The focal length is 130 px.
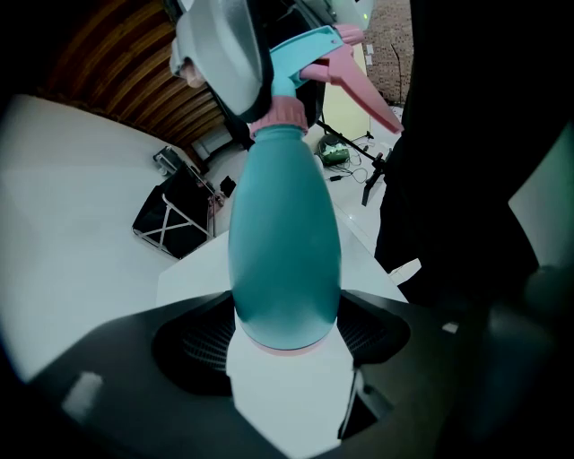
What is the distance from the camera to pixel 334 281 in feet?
0.208

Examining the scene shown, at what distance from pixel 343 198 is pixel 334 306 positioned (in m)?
1.337

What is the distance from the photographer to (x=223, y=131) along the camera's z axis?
3160 millimetres

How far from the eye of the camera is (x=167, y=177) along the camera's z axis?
146.7cm

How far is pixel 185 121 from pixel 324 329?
2.984 meters

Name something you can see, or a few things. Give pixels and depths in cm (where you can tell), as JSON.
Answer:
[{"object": "pink collar", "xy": [280, 111], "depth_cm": 6.0}, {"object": "pink trigger", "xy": [360, 79]}]

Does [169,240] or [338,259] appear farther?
[169,240]

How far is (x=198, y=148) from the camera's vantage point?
9.789 feet

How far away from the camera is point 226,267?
0.960 ft

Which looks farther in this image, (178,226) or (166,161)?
(166,161)

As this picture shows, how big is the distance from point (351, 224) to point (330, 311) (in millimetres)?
1157

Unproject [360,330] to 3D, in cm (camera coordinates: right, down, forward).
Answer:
(3.8, 5.4, 5.4)

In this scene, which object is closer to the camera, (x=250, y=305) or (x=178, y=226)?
(x=250, y=305)

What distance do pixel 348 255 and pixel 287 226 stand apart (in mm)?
210

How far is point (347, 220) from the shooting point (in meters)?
1.121

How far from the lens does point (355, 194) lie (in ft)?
4.067

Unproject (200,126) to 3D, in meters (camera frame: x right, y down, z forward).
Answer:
(-1.655, -1.915, 2.010)

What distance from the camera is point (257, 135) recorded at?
6.8 centimetres
